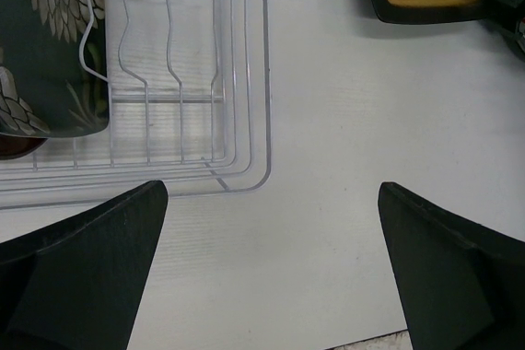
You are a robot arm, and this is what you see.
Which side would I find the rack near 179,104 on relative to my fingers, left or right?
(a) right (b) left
b

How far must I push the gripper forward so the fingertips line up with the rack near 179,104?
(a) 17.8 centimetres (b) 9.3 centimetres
a

